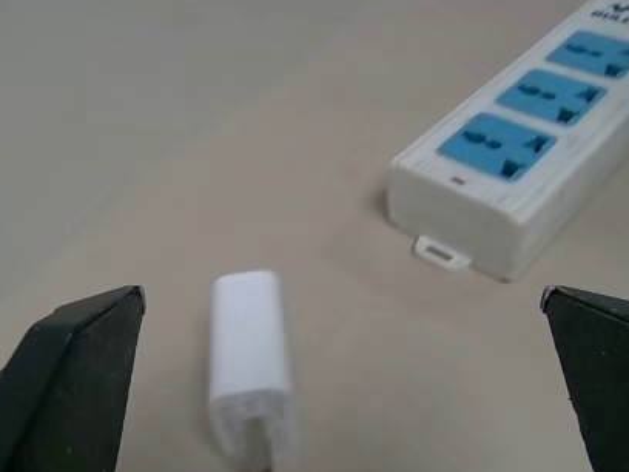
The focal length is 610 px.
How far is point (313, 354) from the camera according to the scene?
230 millimetres

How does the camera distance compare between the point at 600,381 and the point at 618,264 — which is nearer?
the point at 600,381

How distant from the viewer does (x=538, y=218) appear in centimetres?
23.0

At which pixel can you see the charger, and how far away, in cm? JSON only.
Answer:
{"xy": [250, 372], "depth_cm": 18.2}

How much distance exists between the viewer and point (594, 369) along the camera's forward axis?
0.091 metres

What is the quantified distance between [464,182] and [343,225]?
64 millimetres

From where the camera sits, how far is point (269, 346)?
0.624ft

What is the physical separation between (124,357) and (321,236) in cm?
18.5

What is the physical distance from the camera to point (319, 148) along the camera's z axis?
31.8 centimetres

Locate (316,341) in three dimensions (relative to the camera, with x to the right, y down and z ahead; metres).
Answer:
(0.001, 0.041, 0.234)

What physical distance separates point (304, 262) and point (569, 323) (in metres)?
0.171

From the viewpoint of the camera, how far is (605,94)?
0.866ft

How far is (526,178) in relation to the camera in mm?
232

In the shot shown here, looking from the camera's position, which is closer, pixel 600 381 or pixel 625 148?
pixel 600 381

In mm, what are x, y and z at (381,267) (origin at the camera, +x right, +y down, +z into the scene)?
(28, 13, 259)

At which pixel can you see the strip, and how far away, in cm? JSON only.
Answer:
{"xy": [554, 127], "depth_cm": 25.0}

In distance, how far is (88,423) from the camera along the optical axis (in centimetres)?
7.4
